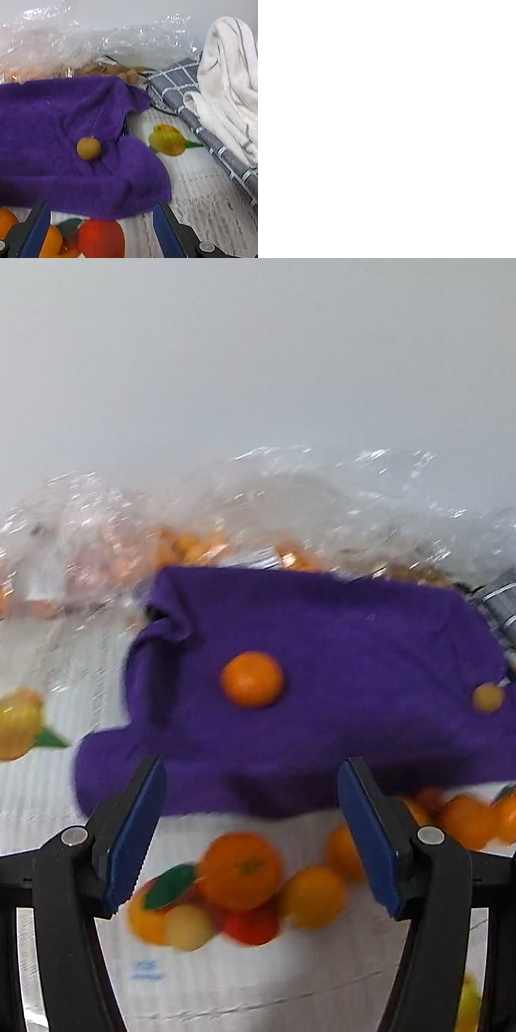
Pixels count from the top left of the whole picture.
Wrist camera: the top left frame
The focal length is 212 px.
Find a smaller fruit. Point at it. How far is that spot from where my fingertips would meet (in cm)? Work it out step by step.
Where the fingertips would meet: at (102, 209), depth: about 12.9 cm
Smaller fruit: at (89, 148), depth: about 23.2 cm
Ahead = object depth - fingertip depth = 23.2 - 12.9 = 10.3 cm
Right of the fingertips: about -1.4 cm
Down from the fingertips: about -3.9 cm
Distance = sqrt(ahead^2 + right^2 + down^2) = sqrt(10.3^2 + (-1.4)^2 + (-3.9)^2) = 11.1 cm
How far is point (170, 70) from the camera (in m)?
0.33
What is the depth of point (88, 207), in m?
0.20
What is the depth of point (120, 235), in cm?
18.5
